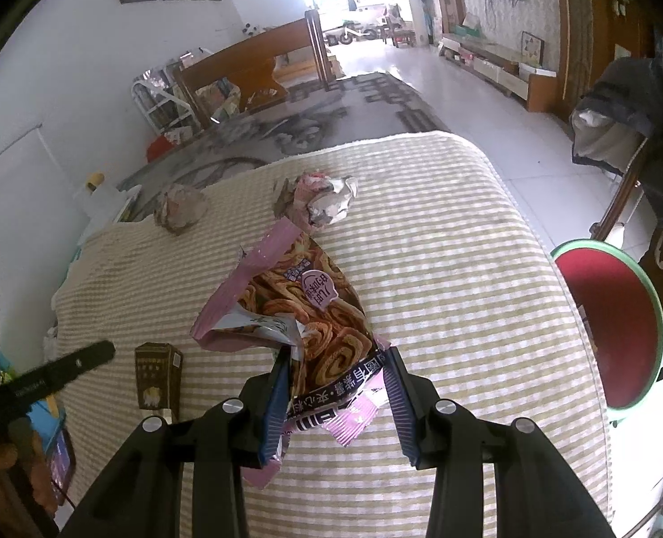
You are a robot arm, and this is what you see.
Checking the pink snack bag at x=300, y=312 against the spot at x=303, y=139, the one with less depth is the pink snack bag at x=300, y=312.
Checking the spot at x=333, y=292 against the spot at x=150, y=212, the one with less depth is the spot at x=333, y=292.
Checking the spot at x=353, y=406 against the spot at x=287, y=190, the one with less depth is the spot at x=353, y=406.
